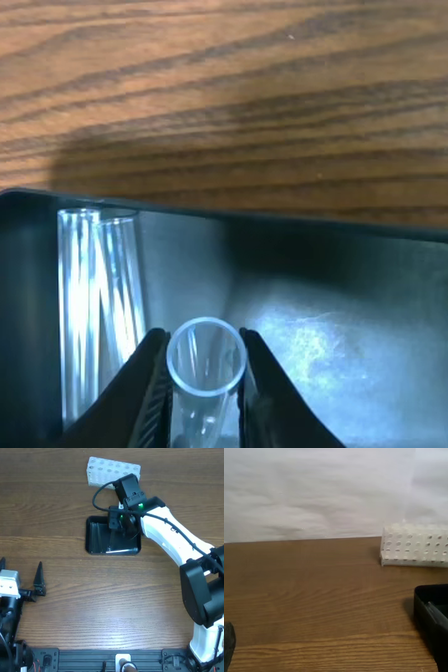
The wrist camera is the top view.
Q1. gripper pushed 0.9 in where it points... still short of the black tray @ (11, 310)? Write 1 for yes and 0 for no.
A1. 1

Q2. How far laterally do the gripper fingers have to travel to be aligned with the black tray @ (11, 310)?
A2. Left 3.2 in

